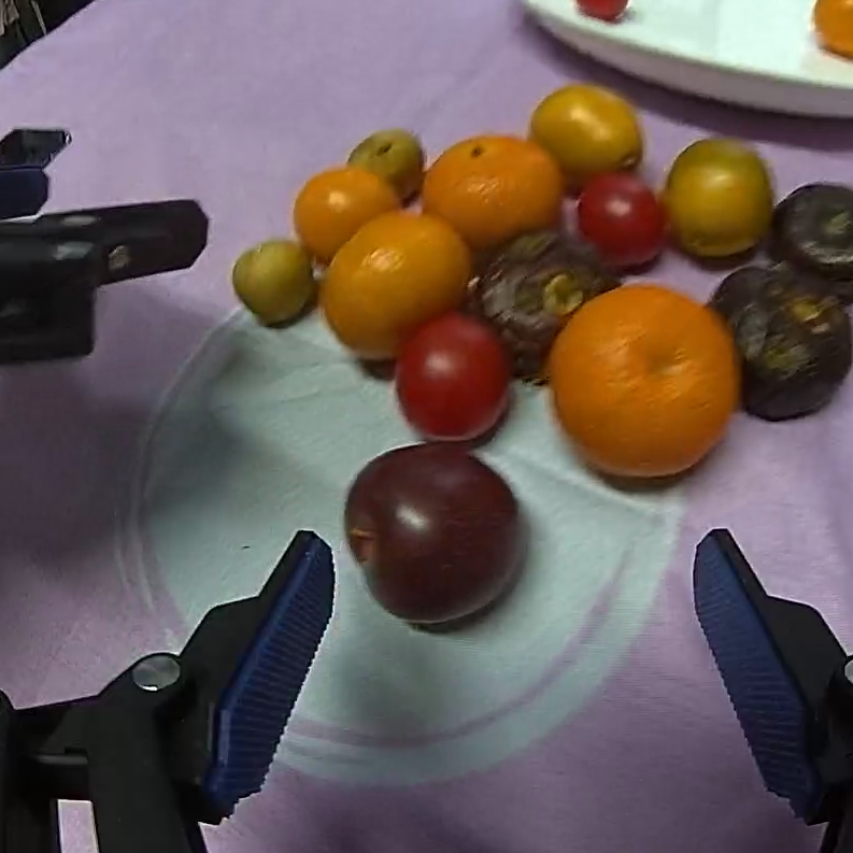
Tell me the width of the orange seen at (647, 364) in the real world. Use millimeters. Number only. 44
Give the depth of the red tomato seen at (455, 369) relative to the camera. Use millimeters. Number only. 161
